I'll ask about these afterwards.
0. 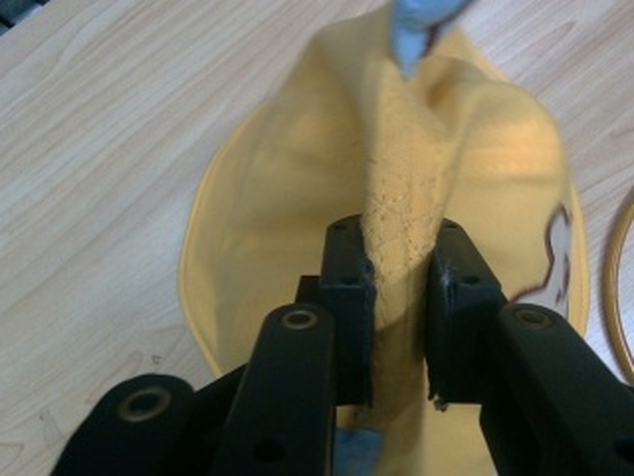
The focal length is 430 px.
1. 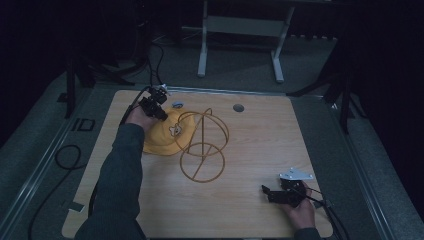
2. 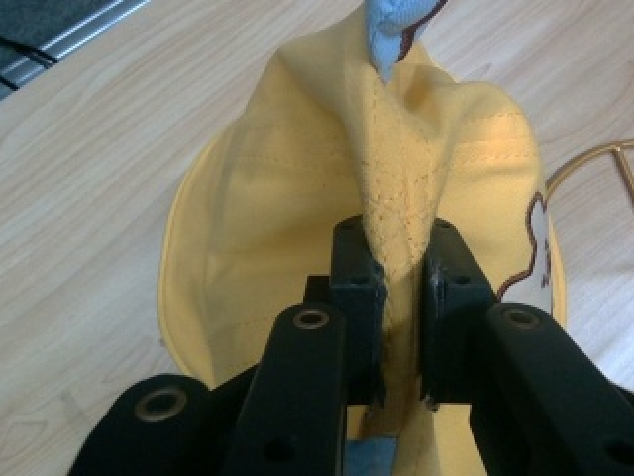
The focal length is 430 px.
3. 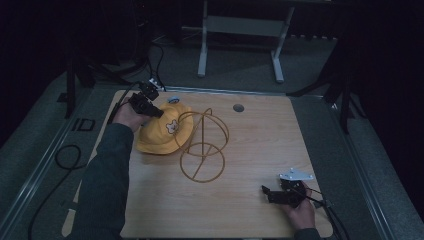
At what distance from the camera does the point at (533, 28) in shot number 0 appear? 21.2 cm
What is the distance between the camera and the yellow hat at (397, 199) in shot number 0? 9.2 cm
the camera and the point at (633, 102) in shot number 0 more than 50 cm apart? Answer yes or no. no
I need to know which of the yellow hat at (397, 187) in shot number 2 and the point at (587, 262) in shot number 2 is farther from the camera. the point at (587, 262) in shot number 2
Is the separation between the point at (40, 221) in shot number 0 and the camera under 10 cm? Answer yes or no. no
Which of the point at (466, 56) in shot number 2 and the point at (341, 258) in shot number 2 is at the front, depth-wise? the point at (341, 258) in shot number 2
